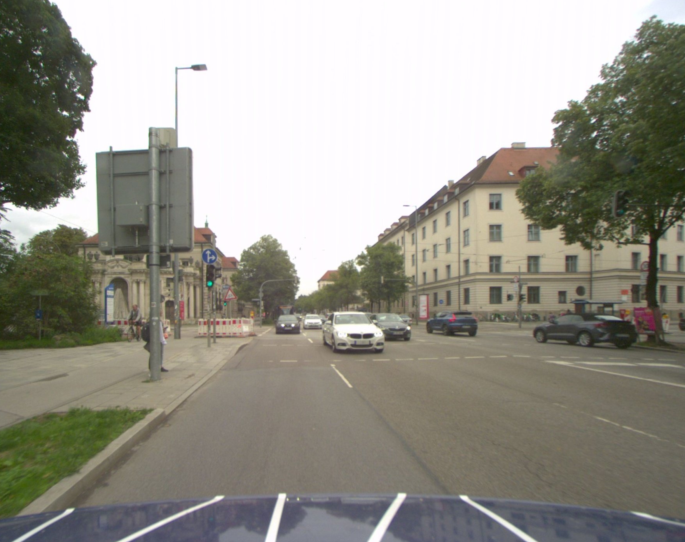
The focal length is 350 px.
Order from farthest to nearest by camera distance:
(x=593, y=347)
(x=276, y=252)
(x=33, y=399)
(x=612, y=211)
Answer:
(x=276, y=252) → (x=593, y=347) → (x=612, y=211) → (x=33, y=399)

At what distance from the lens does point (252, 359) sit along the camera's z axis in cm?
1131

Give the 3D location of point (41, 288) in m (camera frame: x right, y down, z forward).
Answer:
(-12.51, 0.63, 12.78)

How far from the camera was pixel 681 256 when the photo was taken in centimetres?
5764

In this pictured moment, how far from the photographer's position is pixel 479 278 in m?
50.9

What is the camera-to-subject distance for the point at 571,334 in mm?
17856

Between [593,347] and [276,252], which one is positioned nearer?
[593,347]

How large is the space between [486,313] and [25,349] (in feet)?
162

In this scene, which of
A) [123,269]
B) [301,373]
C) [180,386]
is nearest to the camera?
[180,386]

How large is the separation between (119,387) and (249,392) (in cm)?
279

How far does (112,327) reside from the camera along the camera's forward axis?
16.3m

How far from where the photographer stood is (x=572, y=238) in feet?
64.8

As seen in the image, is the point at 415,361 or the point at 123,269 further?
the point at 123,269

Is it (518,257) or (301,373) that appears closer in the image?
(301,373)

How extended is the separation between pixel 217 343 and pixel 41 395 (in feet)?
33.6

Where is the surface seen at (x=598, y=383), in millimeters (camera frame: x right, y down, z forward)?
(5010, 2314, 7896)

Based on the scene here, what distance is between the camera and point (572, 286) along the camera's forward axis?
52743mm

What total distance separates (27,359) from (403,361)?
1204 cm

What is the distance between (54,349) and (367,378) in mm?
12370

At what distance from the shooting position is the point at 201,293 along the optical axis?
5102cm

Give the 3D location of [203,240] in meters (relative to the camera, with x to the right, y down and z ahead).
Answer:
(-21.61, -4.69, 52.37)

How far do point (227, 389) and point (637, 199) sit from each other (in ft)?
57.5

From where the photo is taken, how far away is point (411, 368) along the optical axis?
9854 millimetres
